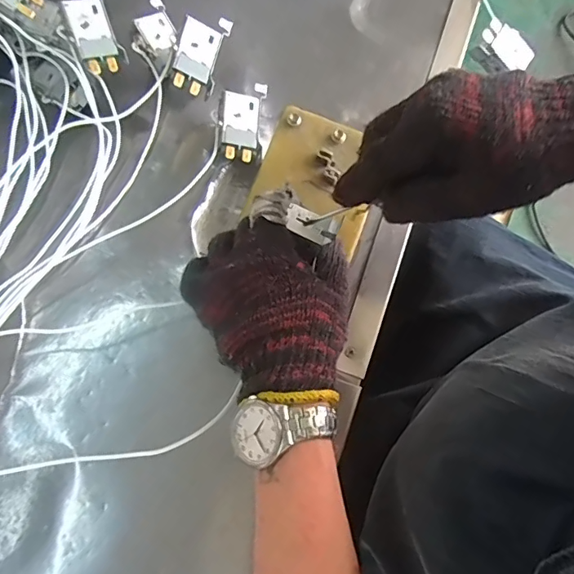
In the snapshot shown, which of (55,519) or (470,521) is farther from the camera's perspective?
(55,519)

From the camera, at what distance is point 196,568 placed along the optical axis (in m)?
0.337

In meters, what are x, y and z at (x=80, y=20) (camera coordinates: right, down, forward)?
(-0.160, -0.207, 0.372)

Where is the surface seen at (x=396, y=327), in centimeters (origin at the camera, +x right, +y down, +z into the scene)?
(10.5, 3.9, 45.5)

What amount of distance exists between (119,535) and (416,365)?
27.9 centimetres

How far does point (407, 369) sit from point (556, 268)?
18.6 centimetres

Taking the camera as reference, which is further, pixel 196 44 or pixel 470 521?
pixel 196 44

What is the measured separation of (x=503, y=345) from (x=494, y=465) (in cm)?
13.9

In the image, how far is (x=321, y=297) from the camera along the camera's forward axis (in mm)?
305

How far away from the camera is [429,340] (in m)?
0.448

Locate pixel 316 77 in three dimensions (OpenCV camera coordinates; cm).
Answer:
(2.7, -19.1, 43.4)

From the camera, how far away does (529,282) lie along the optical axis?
1.441ft

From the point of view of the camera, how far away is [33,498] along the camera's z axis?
35.0 centimetres

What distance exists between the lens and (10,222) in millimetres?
388

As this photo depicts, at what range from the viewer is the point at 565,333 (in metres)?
0.352

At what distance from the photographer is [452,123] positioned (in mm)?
245

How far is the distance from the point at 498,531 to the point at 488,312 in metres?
0.229

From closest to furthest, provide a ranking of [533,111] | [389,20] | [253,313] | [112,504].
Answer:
[533,111], [253,313], [112,504], [389,20]

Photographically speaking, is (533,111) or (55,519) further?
(55,519)

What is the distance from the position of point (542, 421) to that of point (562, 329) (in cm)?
11.9

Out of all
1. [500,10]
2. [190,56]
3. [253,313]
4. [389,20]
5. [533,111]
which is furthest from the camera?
[500,10]

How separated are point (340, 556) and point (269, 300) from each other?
14.8cm

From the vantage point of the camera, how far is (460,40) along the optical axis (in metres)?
0.457
